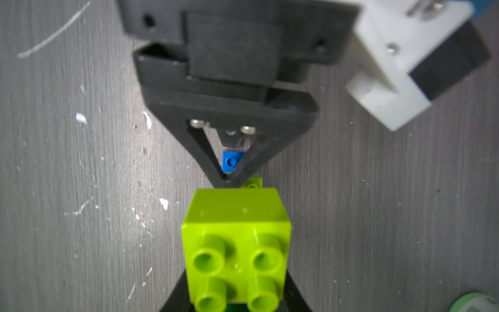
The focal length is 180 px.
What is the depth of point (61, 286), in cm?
17.0
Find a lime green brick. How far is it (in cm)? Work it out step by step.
Position in the image: (235, 243)
Endpoints: (183, 244), (289, 244)
Apparent span = 289 − 183 = 106 px
Physical span ≈ 3.6 cm
Depth = focal length × physical span ÷ apparent span = 180 × 3.6 ÷ 106 = 6.1 cm
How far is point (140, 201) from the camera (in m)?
0.168
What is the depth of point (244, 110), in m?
0.062
